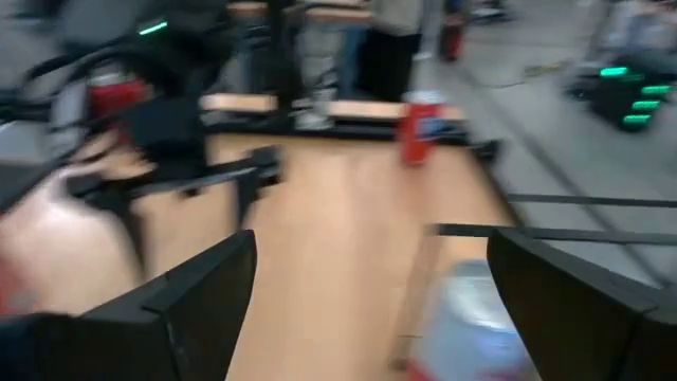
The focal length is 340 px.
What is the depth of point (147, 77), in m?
0.27
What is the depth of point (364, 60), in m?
2.52
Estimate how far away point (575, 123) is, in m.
2.84
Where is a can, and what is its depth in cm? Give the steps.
Location: (421, 122)
Opposite edges: (418, 165), (422, 89)
Size in pixels = √((422 - 418)² + (165 - 89)²) = 76 px
Real size ≈ 12.7 cm
Distance = focal length · real size / size in pixels = 340 · 12.7 / 76 = 56.8 cm
